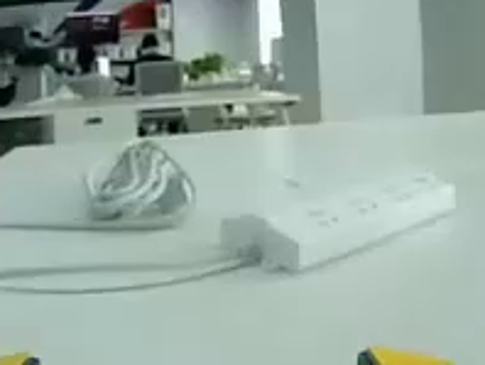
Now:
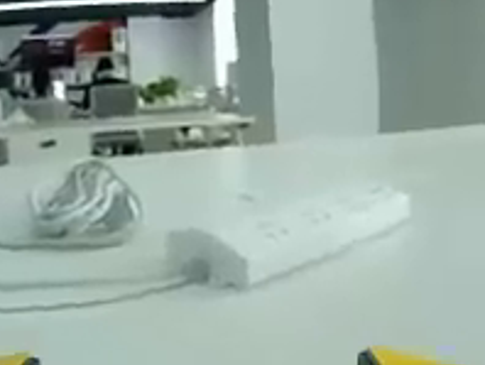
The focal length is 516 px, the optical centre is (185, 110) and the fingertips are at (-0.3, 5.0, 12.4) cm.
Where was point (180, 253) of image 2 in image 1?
[233, 239]
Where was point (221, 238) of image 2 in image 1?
[272, 224]
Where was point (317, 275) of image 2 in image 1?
[365, 261]
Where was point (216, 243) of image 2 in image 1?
[269, 229]
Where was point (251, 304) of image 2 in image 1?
[300, 290]
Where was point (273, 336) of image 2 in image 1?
[322, 322]
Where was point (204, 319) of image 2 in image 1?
[253, 304]
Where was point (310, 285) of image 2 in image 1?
[358, 271]
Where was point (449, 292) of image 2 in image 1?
out of view
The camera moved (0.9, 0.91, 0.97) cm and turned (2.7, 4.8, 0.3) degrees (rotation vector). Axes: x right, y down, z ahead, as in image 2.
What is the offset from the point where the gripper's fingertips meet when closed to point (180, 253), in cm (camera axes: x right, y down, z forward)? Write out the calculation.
Same point in image 1: (233, 239)
Lens distortion: too large to triangulate
Depth ~ 38.0 cm
Right of the camera ~ -0.4 cm
Down from the camera ~ 10.8 cm
From the fingertips = (right, down, depth) - fingertips = (-0.4, 10.8, 38.0) - (-0.3, 5.0, 12.4) = (-0.1, 5.8, 25.6) cm
Between the fingers? no
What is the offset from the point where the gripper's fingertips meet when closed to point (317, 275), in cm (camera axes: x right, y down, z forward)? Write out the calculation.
Same point in image 1: (365, 261)
Lens distortion: too large to triangulate
Depth ~ 33.9 cm
Right of the camera ~ 9.2 cm
Down from the camera ~ 11.5 cm
From the fingertips = (right, down, depth) - fingertips = (9.2, 11.5, 33.9) - (-0.3, 5.0, 12.4) = (9.5, 6.5, 21.5) cm
Between the fingers? no
